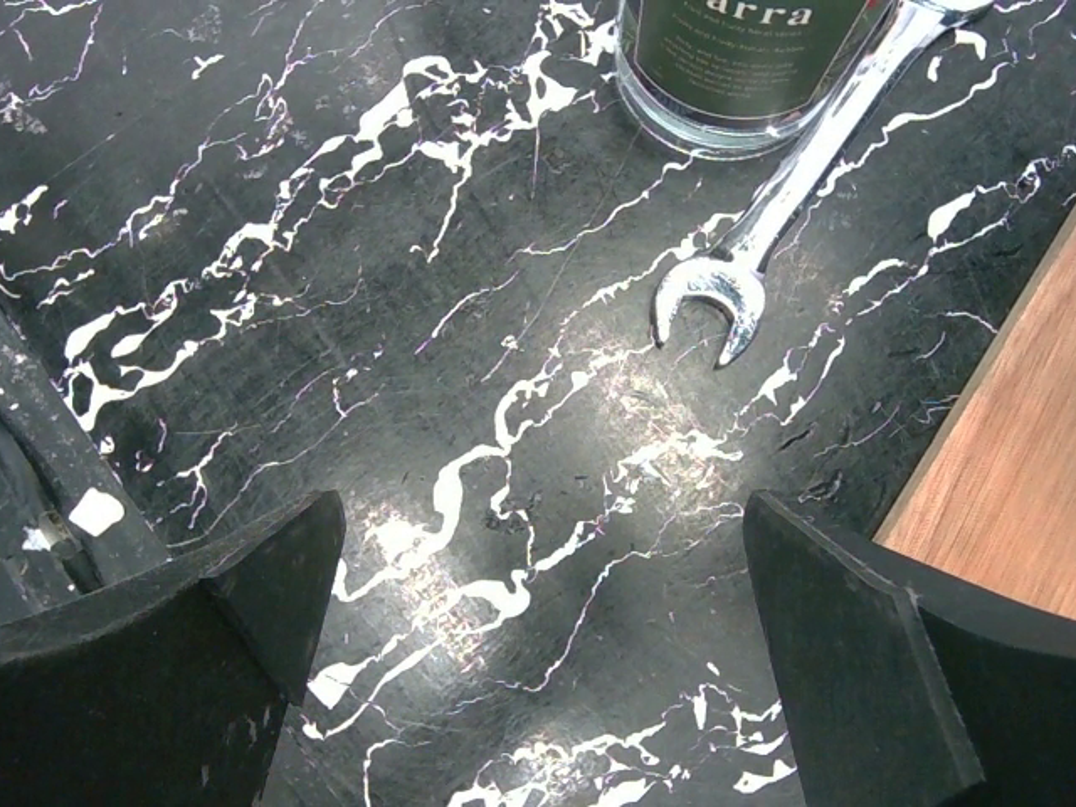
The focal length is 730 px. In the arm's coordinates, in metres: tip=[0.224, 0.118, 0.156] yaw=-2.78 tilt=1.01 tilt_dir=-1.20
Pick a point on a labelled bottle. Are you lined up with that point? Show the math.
Labelled bottle: pixel (730, 68)
Spot straight below the gripper: (551, 509)
Error right in the image ≈ 0.060 m
Error up in the image ≈ 0.140 m
Image right, in the arm's axes = (cos(yaw), sin(yaw)) = (cos(-2.78), sin(-2.78)) = (-0.935, -0.354)
Image up, in the arm's axes = (-sin(yaw), cos(yaw)) = (0.354, -0.935)
Move = error right * image right + error up * image up = 0.060 * (-0.935, -0.354) + 0.140 * (0.354, -0.935) = (-0.007, -0.152) m
Goal = tip + move = (0.224, 0.118) + (-0.007, -0.152) = (0.217, -0.034) m
Length of the move = sqrt((-0.007)^2 + (-0.152)^2) = 0.152 m
Lined up (within 0.02 m)? 0.152 >= 0.02, so no
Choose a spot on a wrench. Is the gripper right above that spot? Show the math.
Wrench: pixel (720, 276)
Spot straight below the gripper: (551, 509)
Error right in the image ≈ 0.070 m
Error up in the image ≈ 0.093 m
Image right, in the arm's axes = (cos(yaw), sin(yaw)) = (cos(-2.78), sin(-2.78)) = (-0.935, -0.354)
Image up, in the arm's axes = (-sin(yaw), cos(yaw)) = (0.354, -0.935)
Move = error right * image right + error up * image up = 0.070 * (-0.935, -0.354) + 0.093 * (0.354, -0.935) = (-0.033, -0.112) m
Goal = tip + move = (0.224, 0.118) + (-0.033, -0.112) = (0.191, 0.006) m
Length of the move = sqrt((-0.033)^2 + (-0.112)^2) = 0.117 m
Lined up (within 0.02 m)? 0.117 >= 0.02, so no
